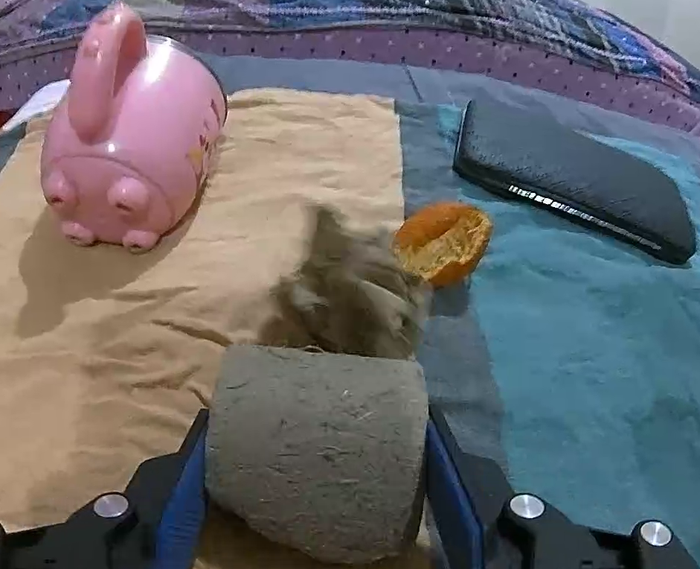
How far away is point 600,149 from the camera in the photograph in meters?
0.252

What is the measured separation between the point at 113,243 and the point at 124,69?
0.241ft

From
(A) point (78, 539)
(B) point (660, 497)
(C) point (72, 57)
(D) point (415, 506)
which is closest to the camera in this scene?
(A) point (78, 539)

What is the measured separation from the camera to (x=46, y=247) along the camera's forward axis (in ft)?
0.573

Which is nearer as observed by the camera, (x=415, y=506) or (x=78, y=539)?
(x=78, y=539)

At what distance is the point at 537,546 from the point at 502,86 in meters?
0.336

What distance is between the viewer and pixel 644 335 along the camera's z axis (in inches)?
6.97

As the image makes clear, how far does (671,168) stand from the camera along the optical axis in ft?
0.938

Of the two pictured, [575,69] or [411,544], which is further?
[575,69]

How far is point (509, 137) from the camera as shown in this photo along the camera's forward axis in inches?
9.48

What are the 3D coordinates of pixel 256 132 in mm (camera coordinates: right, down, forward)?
(-51, -84, 241)

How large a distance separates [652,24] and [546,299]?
251.2cm

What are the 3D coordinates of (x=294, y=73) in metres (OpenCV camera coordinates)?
(-0.038, -0.155, 0.311)

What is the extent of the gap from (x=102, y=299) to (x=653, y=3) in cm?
263.2

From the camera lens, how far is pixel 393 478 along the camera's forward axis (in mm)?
101

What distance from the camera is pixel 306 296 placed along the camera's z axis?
0.142 metres

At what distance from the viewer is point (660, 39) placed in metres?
1.738

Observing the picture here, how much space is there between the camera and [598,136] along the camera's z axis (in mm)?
291

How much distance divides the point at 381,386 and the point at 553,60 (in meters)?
0.810

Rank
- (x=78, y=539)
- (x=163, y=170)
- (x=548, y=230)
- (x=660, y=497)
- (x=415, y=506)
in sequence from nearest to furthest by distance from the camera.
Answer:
(x=78, y=539) < (x=415, y=506) < (x=660, y=497) < (x=163, y=170) < (x=548, y=230)

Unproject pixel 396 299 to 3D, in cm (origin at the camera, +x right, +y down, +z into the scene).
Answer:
(1.3, 0.4, 13.1)

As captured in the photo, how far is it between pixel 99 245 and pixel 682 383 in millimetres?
262

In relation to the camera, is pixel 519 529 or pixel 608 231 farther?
pixel 608 231
